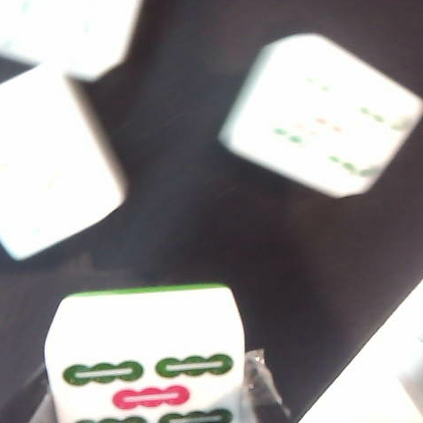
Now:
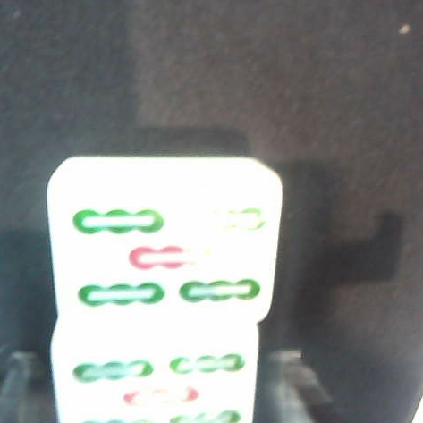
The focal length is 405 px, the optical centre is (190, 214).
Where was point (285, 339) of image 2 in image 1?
[339, 217]
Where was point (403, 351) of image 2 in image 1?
[404, 266]
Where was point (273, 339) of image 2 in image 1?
[331, 212]
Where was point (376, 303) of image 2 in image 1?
[406, 219]
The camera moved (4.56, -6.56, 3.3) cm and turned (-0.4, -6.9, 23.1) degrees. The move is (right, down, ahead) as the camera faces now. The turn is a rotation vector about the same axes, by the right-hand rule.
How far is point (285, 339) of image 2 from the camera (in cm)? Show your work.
Same point in image 1: (339, 217)
Lens distortion: small
Corrected for the turn = (339, 217) rotated by (0.4, 6.9, -23.1) degrees = (384, 142)
Disparity in y = 142 − 339 = -197 px
Pixels from centre = 142 − 214 = -72 px
Depth = (focal length × move down − pixels from centre × move ahead) ÷ disparity = (405 × (-6.56) − (-72) × 3.3) ÷ (-197) = (-2656.8 − (-237.6)) ÷ (-197) = -2419.2 ÷ (-197) = 12.3 cm
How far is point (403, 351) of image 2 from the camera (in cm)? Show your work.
Same point in image 1: (404, 266)
Lens distortion: small
Corrected for the turn = (404, 266) rotated by (0.4, 6.9, -23.1) degrees = (473, 162)
Disparity in y = 162 − 351 = -189 px
Pixels from centre = 162 − 214 = -52 px
Depth = (focal length × move down − pixels from centre × move ahead) ÷ disparity = (405 × (-6.56) − (-52) × 3.3) ÷ (-189) = (-2656.8 − (-171.6)) ÷ (-189) = -2485.2 ÷ (-189) = 13.1 cm
